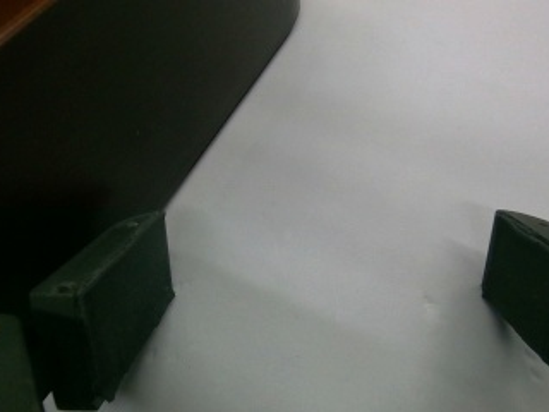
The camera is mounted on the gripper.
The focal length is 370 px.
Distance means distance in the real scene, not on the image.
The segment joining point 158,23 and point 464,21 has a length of 15.7 cm.
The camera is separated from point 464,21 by 18.7 cm.
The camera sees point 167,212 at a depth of 14.9 cm.
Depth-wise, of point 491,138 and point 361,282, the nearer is point 361,282.
